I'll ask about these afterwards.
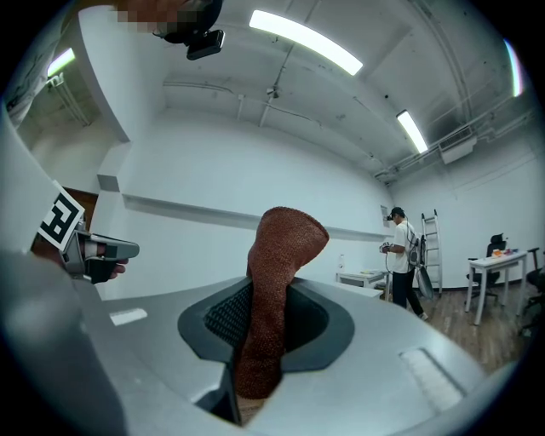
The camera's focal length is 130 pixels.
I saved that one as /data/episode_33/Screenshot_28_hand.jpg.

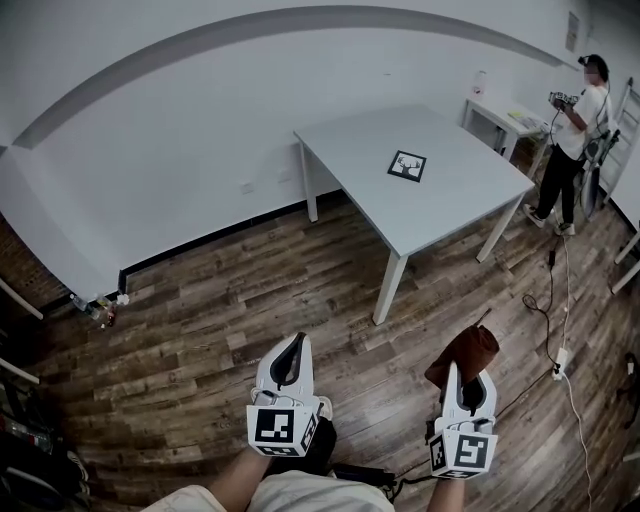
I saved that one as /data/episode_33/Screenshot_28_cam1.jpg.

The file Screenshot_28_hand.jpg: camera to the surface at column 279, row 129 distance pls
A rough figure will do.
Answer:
2.0 metres
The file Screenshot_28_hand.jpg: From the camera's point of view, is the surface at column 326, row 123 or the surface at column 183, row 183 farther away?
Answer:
The surface at column 326, row 123
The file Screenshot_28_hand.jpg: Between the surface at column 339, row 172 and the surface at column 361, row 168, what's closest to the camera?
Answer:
The surface at column 339, row 172
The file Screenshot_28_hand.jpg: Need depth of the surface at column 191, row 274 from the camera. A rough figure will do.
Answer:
1.2 metres
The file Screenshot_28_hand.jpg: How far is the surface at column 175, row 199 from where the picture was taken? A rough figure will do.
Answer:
1.2 metres
